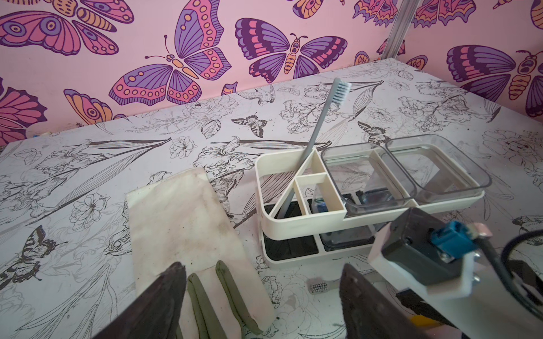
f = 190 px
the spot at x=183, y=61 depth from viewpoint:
0.482 m.
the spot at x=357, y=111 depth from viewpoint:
0.469 m.
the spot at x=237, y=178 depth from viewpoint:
0.337 m.
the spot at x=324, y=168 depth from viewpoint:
0.194 m.
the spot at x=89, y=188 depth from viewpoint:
0.330 m.
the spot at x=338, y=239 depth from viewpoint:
0.236 m.
